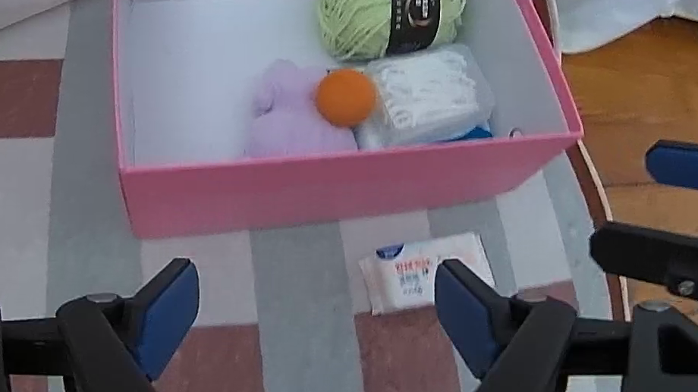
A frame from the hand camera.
[request] Find the distance between the rug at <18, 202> and the camera. Use centimeters.
[reply] 34.6 cm
[request] Find the distance between the green yarn ball at <380, 8> and the camera. Use centimeters.
[reply] 40.5 cm
[request] Find the distance between the small white tissue packet and the camera. Use centimeters.
[reply] 36.0 cm
[request] Find the distance between the lilac plush and the camera. Use centimeters.
[reply] 37.8 cm
[request] Find the distance between the orange ball at <346, 97> and the camera. Use centimeters.
[reply] 37.4 cm
[request] Find the distance between the pink box and the camera. Use centimeters.
[reply] 34.4 cm
